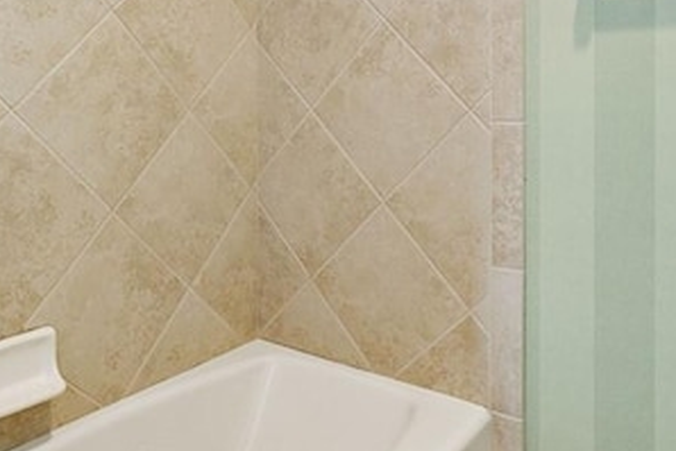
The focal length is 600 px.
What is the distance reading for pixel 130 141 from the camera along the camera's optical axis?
1.36 metres

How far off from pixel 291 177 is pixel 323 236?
189 mm

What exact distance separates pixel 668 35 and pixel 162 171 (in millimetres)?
1139

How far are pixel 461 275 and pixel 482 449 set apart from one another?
368mm

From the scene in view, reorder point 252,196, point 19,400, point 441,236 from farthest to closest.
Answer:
point 252,196 → point 441,236 → point 19,400

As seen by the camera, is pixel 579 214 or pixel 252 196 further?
pixel 252 196

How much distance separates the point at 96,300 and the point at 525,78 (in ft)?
3.46

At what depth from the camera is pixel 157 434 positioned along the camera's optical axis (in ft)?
4.75

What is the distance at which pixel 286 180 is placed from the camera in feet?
5.50

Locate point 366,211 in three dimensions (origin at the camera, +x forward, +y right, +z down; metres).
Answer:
(1.53, 0.07, -0.04)

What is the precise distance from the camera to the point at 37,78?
1157mm

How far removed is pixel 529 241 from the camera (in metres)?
1.31

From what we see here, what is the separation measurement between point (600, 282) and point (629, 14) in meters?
0.54

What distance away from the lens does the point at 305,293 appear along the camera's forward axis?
1.69 metres

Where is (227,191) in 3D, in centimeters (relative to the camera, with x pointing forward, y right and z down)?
(164, -30, -10)

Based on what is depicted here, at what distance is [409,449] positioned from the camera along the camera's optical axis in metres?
1.29

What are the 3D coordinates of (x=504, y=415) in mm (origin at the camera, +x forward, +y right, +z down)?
(1411, 369, 407)

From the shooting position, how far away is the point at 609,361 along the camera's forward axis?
4.17ft

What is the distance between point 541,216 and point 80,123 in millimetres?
1003

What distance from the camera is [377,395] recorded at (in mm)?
1511

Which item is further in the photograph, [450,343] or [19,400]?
[450,343]

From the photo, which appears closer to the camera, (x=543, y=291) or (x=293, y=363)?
(x=543, y=291)

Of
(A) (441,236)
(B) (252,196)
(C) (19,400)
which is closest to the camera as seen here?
(C) (19,400)
